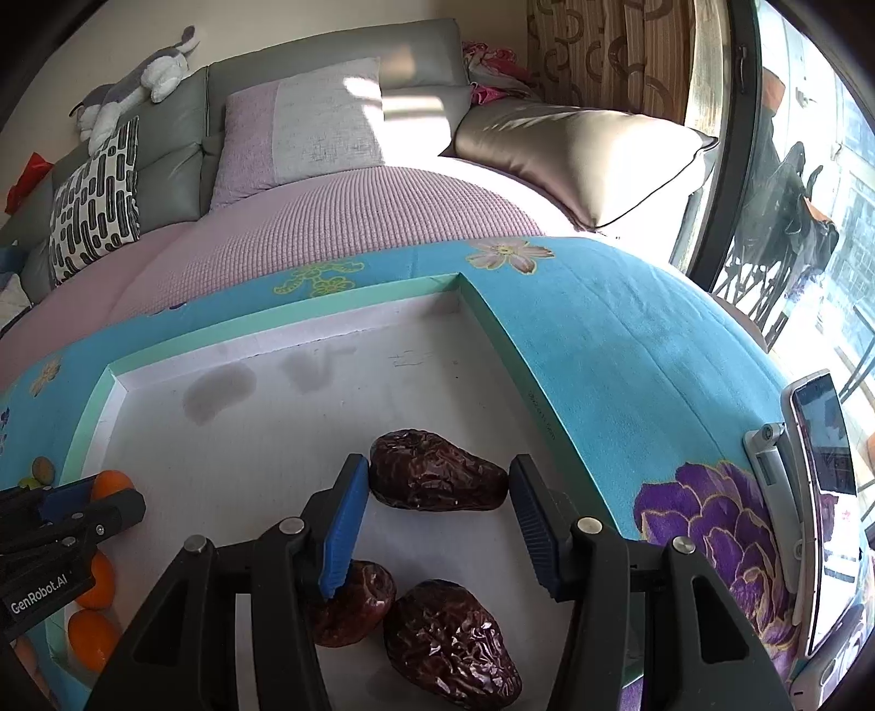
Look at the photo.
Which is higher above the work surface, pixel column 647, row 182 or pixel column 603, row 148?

pixel column 603, row 148

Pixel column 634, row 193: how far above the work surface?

4.6 centimeters

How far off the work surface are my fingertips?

1.6 centimeters

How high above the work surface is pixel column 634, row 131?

13.4 centimeters

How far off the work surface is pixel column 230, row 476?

0.0 centimeters

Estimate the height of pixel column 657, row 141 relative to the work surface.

12.9 centimeters

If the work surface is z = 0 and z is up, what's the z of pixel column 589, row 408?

0.0 centimeters

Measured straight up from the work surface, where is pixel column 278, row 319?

1.9 centimeters

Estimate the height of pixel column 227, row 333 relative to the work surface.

1.9 centimeters

